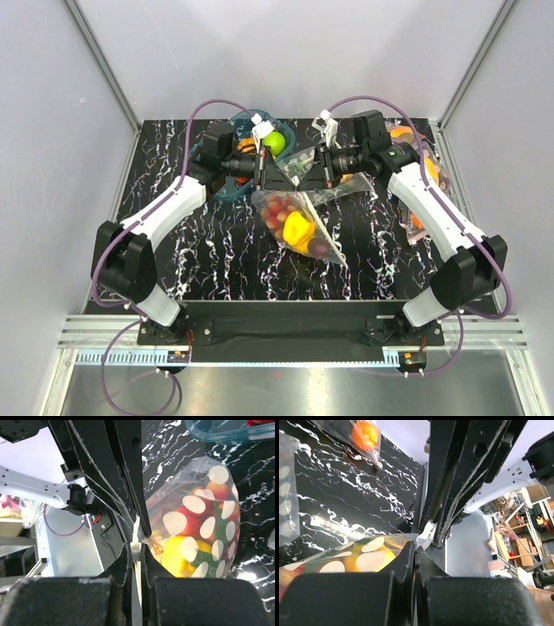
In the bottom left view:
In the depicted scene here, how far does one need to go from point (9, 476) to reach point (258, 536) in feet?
1.77

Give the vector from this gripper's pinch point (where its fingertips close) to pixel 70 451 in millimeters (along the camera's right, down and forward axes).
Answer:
(-61, -86, 2)

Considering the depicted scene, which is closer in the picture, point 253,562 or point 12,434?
point 12,434

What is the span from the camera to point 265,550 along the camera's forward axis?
30.9 cm

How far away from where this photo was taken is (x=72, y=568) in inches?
27.28

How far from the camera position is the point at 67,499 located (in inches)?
19.06

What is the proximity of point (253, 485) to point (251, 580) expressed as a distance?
0.604 ft

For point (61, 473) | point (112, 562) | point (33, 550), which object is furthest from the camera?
point (33, 550)

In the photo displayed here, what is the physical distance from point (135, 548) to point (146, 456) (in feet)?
1.48

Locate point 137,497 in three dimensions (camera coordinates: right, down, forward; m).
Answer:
(-0.001, -0.023, 0.137)

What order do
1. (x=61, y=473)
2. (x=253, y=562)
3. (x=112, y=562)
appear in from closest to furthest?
(x=253, y=562)
(x=112, y=562)
(x=61, y=473)

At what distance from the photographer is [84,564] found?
25.36 inches

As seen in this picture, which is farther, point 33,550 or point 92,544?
point 33,550

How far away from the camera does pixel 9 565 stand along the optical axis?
8.042 ft

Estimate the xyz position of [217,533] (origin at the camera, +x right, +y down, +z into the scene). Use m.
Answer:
(0.102, 0.012, 0.218)

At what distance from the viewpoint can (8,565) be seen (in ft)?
8.06

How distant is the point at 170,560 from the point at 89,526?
51.6 cm

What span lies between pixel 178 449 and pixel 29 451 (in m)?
0.59

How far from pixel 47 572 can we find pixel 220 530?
2.827 ft

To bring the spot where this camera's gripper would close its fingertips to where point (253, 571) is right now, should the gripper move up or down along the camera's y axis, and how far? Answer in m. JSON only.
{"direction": "down", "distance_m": 0.070}

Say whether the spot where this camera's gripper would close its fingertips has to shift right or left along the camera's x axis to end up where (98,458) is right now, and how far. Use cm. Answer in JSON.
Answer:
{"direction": "left", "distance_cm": 2.6}

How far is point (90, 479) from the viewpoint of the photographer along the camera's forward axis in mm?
164

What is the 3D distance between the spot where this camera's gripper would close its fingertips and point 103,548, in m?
0.46

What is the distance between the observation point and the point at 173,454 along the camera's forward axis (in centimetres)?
45.7

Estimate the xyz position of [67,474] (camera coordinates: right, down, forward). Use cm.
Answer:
(-7.1, -5.0, 16.5)

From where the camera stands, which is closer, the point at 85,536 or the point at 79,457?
the point at 79,457

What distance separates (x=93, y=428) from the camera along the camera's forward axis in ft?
0.35
